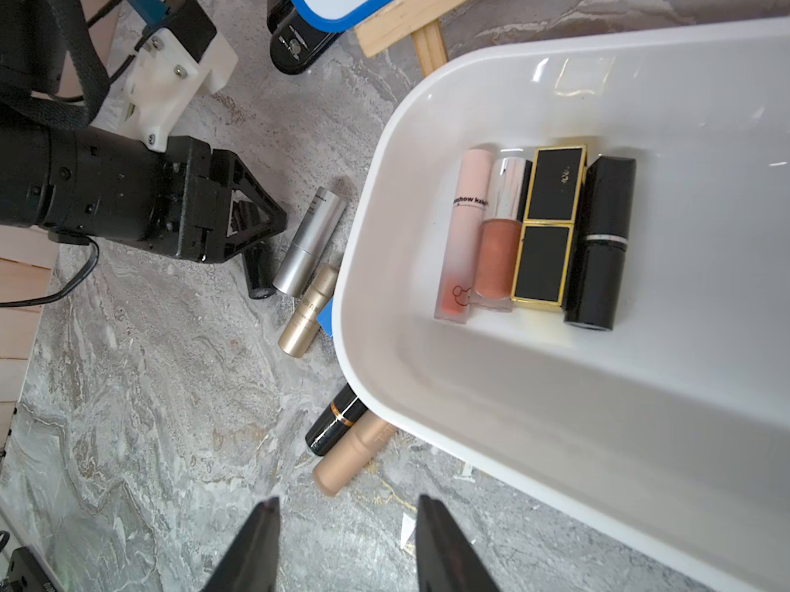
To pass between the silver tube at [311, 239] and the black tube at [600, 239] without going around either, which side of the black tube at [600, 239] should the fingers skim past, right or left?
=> Left.
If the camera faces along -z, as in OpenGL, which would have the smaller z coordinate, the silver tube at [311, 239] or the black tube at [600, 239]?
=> The silver tube.
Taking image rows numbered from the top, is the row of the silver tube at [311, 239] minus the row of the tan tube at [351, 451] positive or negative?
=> Negative.
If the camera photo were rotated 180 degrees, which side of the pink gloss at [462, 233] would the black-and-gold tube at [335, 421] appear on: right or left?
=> Right.
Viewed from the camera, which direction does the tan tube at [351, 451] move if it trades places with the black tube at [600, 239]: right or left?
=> Right.
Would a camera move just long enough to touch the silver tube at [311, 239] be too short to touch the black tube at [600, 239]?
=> No.
